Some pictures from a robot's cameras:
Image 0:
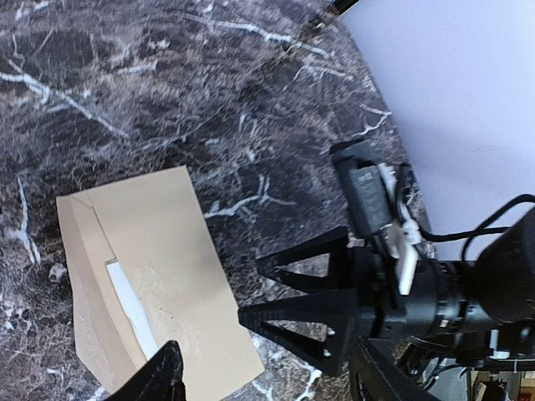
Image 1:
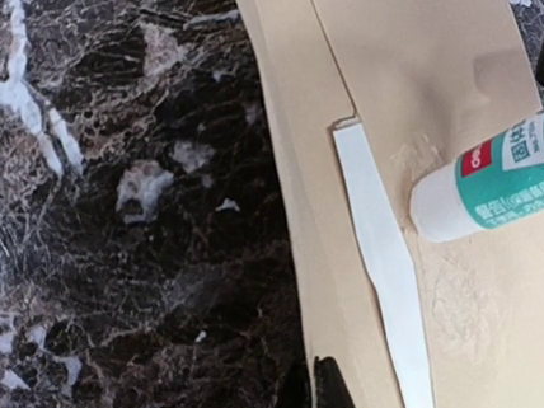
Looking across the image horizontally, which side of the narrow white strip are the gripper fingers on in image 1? Left.
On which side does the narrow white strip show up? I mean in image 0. Left.
